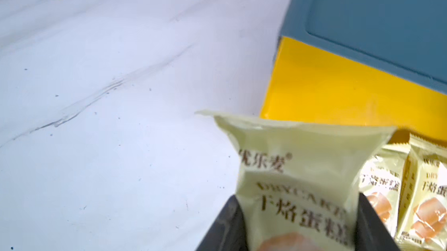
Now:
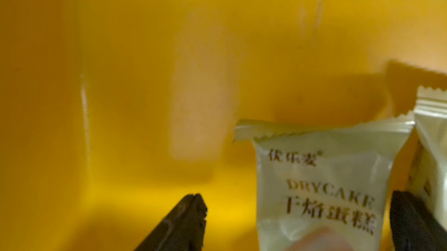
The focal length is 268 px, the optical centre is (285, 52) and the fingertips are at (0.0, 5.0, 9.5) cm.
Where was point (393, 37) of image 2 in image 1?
[401, 117]
